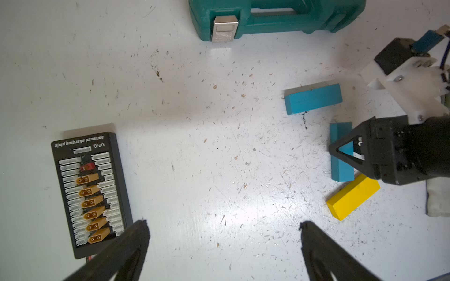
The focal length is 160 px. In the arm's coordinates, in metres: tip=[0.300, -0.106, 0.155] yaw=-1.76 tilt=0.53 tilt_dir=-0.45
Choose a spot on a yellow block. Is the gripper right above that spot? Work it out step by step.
Yellow block: pixel (363, 187)
Where the gripper would land: (209, 178)
Error right in the picture ≈ 0.258 m
Error up in the picture ≈ -0.021 m
Picture right, in the arm's axes = (cos(yaw), sin(yaw)) = (cos(-1.76), sin(-1.76)) = (-0.188, -0.982)
Picture up, in the arm's axes = (-sin(yaw), cos(yaw)) = (0.982, -0.188)
Move = error right × picture right + error up × picture up = 0.258 × (-0.188, -0.982) + (-0.021) × (0.982, -0.188) = (-0.069, -0.249) m
New position = tip + move = (0.300, -0.106) + (-0.069, -0.249) = (0.231, -0.355) m
Distance to move = √((-0.069)² + (-0.249)²) = 0.258 m
Lined up (within 0.02 m)? 0.258 ≥ 0.02, so no
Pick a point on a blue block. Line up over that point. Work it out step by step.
Blue block: pixel (322, 97)
Where the gripper would land: (209, 178)
Error right in the picture ≈ 0.177 m
Error up in the picture ≈ 0.118 m
Picture right, in the arm's axes = (cos(yaw), sin(yaw)) = (cos(-1.76), sin(-1.76)) = (-0.188, -0.982)
Picture up, in the arm's axes = (-sin(yaw), cos(yaw)) = (0.982, -0.188)
Move = error right × picture right + error up × picture up = 0.177 × (-0.188, -0.982) + 0.118 × (0.982, -0.188) = (0.083, -0.196) m
New position = tip + move = (0.300, -0.106) + (0.083, -0.196) = (0.383, -0.302) m
Distance to move = √(0.083² + (-0.196)²) = 0.213 m
Lined up already (within 0.02 m)? 0.213 ≥ 0.02, so no
